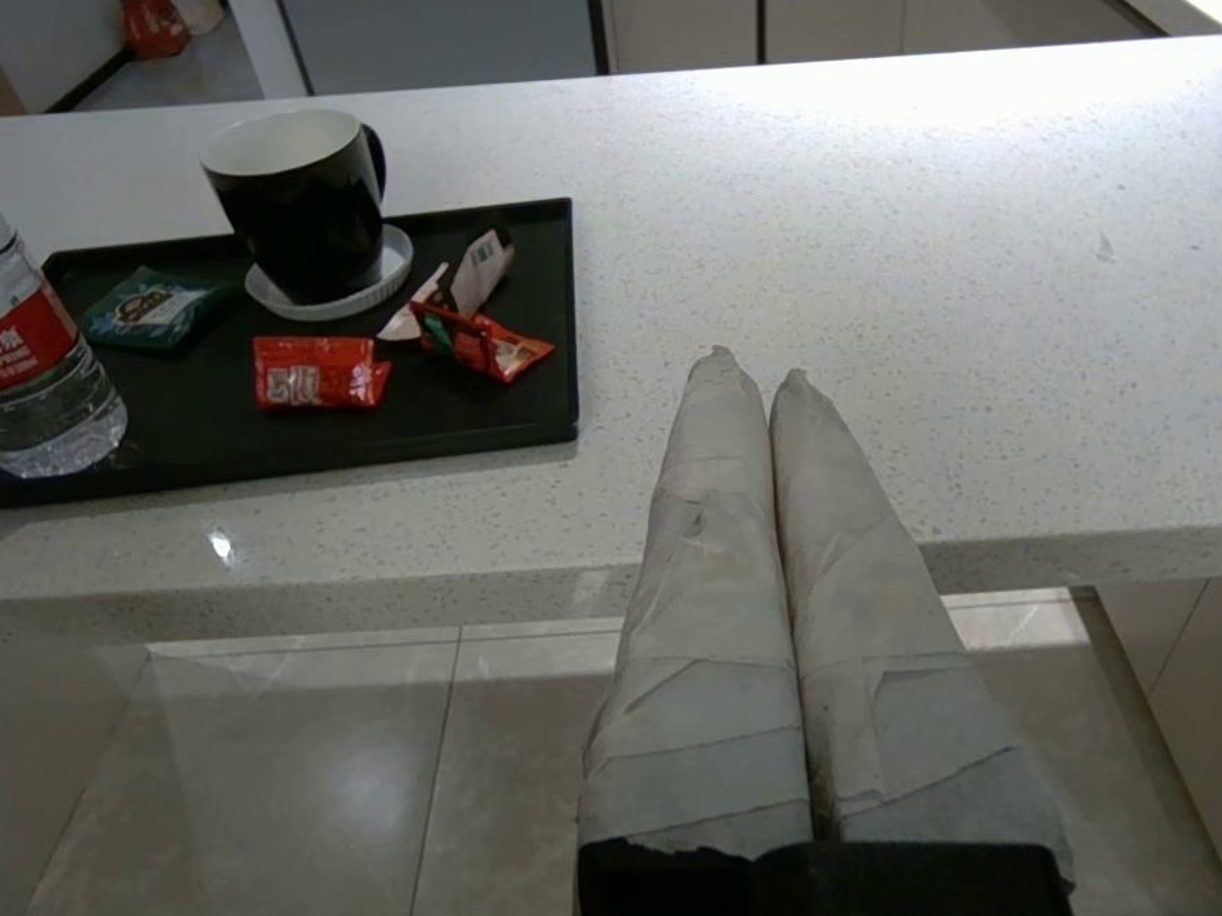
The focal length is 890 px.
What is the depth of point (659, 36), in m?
1.883
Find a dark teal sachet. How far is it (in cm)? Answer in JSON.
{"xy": [149, 308], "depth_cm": 52.2}
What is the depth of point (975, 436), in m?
0.437
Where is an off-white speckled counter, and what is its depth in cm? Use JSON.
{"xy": [975, 286], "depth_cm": 52.2}
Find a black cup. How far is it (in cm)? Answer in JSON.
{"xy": [301, 196], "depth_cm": 48.9}
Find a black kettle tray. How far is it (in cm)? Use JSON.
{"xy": [149, 461], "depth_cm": 44.3}
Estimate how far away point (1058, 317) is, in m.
0.498
